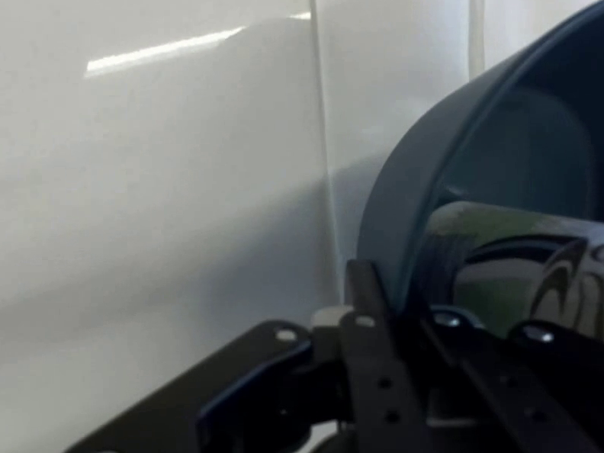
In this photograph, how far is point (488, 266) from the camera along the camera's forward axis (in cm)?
16.6

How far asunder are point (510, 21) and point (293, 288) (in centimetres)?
15.7

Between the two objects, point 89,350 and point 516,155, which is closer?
point 89,350

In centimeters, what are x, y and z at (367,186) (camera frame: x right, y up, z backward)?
(2.9, 1.8, -24.7)

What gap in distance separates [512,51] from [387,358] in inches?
8.23

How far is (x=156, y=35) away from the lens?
0.604ft

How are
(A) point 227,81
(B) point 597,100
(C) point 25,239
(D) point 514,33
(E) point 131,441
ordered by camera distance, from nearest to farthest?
(E) point 131,441
(C) point 25,239
(A) point 227,81
(B) point 597,100
(D) point 514,33

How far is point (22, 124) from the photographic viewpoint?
0.171 meters

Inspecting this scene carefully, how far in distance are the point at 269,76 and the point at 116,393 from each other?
0.135m

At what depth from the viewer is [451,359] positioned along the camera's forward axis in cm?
11.1

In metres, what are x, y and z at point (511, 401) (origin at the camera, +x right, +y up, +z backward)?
(0.034, -0.029, -0.094)

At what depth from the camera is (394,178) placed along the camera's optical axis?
0.567 ft

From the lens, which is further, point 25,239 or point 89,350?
point 89,350

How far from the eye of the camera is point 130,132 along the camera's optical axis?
18.9 centimetres

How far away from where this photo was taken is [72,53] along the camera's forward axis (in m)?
0.173

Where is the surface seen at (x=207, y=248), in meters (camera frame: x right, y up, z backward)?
(-0.037, -0.009, -0.216)

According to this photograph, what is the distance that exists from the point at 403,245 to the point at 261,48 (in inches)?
3.90

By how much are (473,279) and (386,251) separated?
30mm

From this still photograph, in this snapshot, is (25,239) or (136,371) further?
(136,371)

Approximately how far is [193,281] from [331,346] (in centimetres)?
10.4

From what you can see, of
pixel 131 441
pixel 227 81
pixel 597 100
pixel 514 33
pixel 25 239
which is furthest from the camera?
pixel 514 33

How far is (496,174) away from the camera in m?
0.229

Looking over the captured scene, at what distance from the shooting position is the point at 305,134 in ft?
0.733
